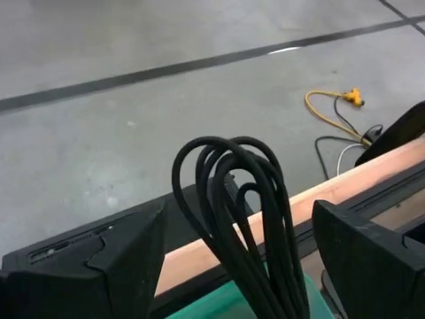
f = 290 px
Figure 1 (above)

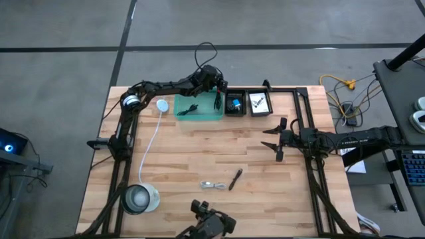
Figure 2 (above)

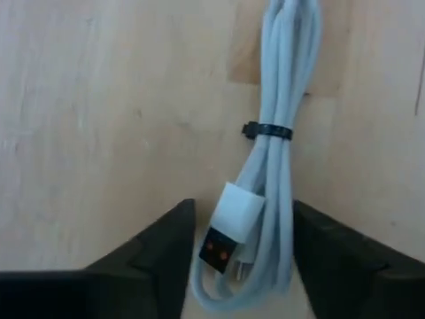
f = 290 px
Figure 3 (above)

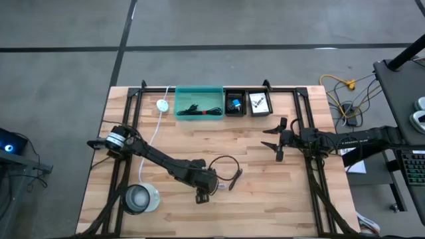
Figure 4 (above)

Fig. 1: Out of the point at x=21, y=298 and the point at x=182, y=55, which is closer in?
The point at x=21, y=298.
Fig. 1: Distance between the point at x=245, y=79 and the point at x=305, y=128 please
I'd say 43 centimetres.
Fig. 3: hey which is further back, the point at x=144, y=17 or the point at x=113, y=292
The point at x=144, y=17 is deeper.
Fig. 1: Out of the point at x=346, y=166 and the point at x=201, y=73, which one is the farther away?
The point at x=201, y=73, I'd say.
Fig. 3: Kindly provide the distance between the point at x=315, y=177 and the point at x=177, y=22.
It's about 8 centimetres.
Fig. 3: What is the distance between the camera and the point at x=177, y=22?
I'd say 11 centimetres.
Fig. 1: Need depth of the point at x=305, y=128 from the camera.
139 centimetres, roughly.
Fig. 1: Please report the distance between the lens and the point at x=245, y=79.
I'd estimate 156 centimetres.
